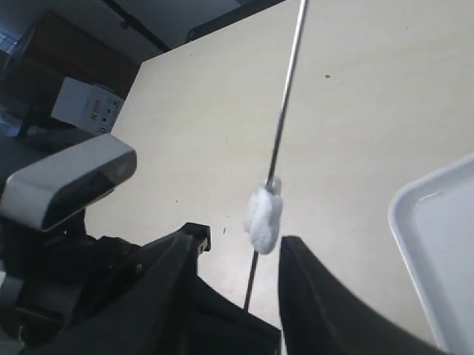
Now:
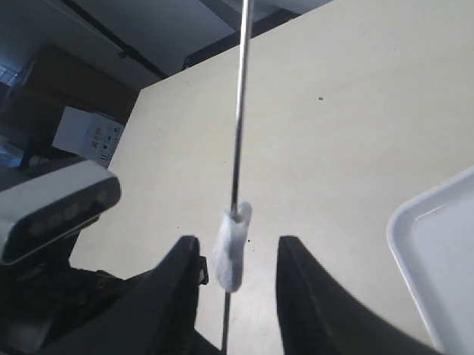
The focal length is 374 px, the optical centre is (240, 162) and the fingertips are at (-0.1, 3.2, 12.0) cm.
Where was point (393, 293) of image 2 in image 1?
[391, 272]
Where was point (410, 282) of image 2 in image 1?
[409, 263]
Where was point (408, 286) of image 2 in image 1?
[407, 267]
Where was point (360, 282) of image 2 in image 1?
[358, 260]
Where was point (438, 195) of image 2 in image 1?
[442, 178]
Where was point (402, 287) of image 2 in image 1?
[401, 267]
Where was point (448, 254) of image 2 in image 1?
[449, 236]
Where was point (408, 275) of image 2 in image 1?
[408, 256]
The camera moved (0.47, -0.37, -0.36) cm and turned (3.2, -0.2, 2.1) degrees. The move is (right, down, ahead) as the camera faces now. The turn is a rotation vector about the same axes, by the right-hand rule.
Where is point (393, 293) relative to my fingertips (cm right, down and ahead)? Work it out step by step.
In image 1: (391, 272)
Lens distortion: small
With the camera's turn undone = (391, 272) rotated by (-3.2, 0.2, -2.1) degrees = (400, 289)
Shift in x = 400 - 393 = 7 px, too small to triangulate
Depth ≈ 32.5 cm
Right of the camera ≈ 13.2 cm
Down from the camera ≈ 11.2 cm
Offset = (right, down, depth) - fingertips = (13.2, 11.2, 32.5) - (-0.1, 3.2, 12.0) = (13.3, 8.0, 20.5) cm
Would closing now pinch that exact spot? no
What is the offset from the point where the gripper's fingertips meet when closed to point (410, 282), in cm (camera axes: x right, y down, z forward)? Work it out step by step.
In image 1: (409, 263)
Lens distortion: small
With the camera's turn undone = (409, 263) rotated by (-3.2, 0.2, -2.1) degrees = (417, 280)
Shift in x = 417 - 410 = 7 px, too small to triangulate
Depth ≈ 31.1 cm
Right of the camera ≈ 14.0 cm
Down from the camera ≈ 9.9 cm
Offset = (right, down, depth) - fingertips = (14.0, 9.9, 31.1) - (-0.1, 3.2, 12.0) = (14.1, 6.7, 19.1) cm
Would closing now pinch that exact spot? no
